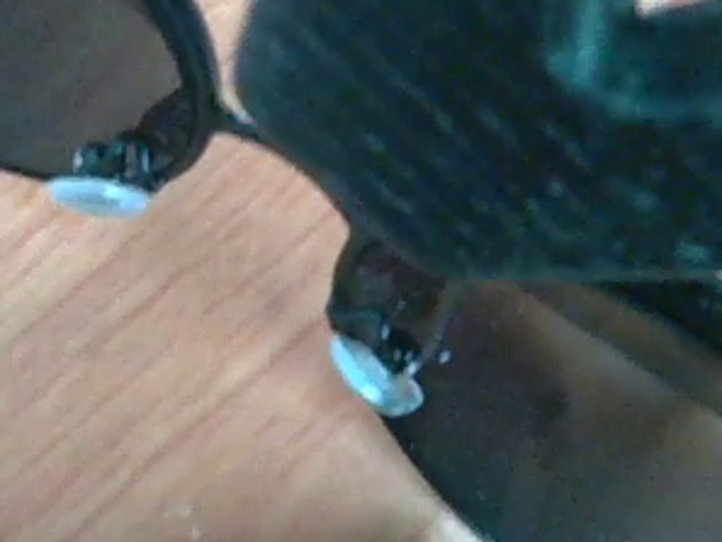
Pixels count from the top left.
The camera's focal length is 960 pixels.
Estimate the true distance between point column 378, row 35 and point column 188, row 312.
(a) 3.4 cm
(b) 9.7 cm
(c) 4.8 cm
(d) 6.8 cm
(d) 6.8 cm
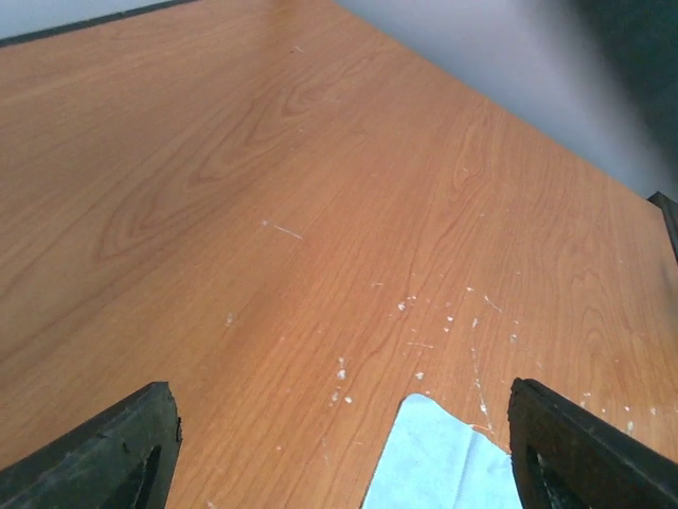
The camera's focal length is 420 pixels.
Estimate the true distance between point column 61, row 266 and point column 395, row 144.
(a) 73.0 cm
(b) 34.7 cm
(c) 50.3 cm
(b) 34.7 cm
